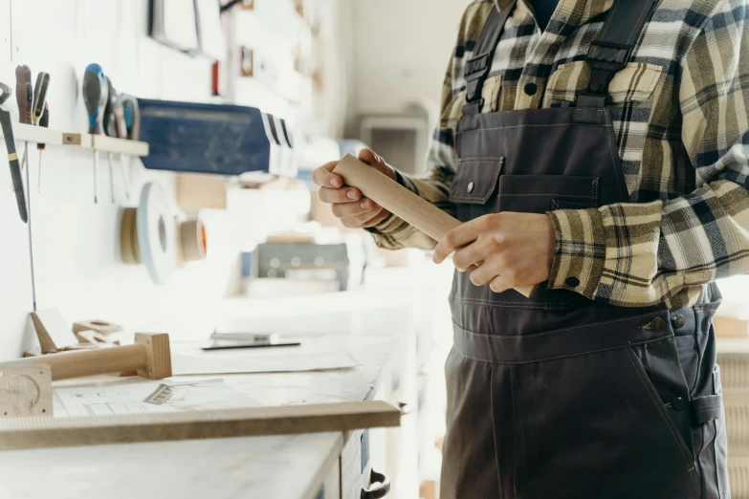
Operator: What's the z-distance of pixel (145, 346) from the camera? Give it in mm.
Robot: 1576 mm or so.
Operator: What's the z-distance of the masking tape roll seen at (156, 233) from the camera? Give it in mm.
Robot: 2019 mm or so.
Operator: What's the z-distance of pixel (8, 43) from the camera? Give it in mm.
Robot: 1584 mm or so.
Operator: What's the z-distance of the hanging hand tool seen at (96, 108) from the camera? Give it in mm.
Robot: 1785 mm or so.
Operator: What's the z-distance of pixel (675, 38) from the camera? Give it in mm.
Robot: 1479 mm or so.
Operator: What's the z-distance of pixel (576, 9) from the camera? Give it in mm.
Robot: 1534 mm or so.
